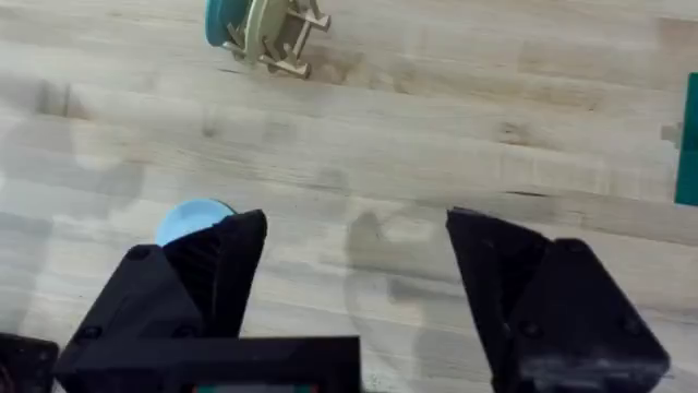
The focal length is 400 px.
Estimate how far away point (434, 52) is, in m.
0.506
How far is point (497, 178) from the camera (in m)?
0.492
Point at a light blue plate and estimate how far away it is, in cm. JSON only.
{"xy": [200, 213], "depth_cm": 50.4}
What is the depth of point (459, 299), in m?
0.485
